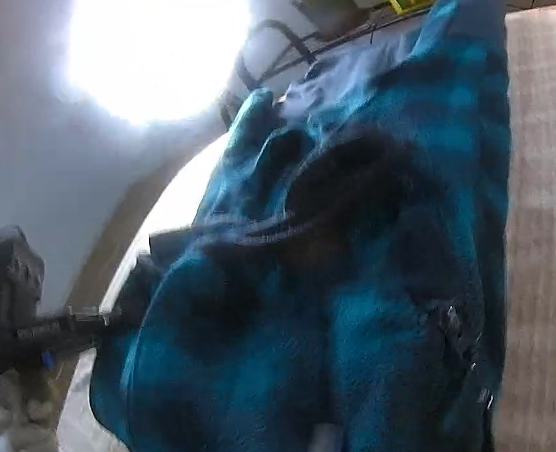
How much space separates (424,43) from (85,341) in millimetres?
334

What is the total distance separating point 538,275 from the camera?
141 mm

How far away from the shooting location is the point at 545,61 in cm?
23.9

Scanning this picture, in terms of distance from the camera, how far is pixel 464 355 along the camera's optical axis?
0.354 feet

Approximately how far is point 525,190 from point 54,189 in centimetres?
260.4

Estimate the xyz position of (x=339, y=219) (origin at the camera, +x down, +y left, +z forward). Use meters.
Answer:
(-0.003, -0.025, 0.166)

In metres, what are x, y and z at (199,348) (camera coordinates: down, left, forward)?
(0.053, 0.037, 0.176)

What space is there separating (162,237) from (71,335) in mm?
107

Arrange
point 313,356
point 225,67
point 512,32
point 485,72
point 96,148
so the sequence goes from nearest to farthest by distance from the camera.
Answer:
point 313,356, point 485,72, point 512,32, point 225,67, point 96,148

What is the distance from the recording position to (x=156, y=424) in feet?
0.544

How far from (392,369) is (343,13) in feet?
3.619

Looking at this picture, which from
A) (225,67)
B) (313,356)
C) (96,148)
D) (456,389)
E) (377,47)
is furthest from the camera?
(96,148)

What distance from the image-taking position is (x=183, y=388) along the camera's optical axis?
0.545 feet

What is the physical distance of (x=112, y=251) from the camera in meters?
2.095

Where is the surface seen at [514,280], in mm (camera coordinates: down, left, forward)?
(19, -99, 148)

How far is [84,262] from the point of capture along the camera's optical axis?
2423mm

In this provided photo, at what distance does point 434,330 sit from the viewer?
0.358ft

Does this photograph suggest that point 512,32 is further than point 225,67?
No

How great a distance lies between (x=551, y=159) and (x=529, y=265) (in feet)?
0.234

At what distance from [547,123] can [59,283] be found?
264.7cm

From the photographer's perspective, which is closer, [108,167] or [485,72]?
[485,72]

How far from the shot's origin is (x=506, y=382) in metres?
0.121
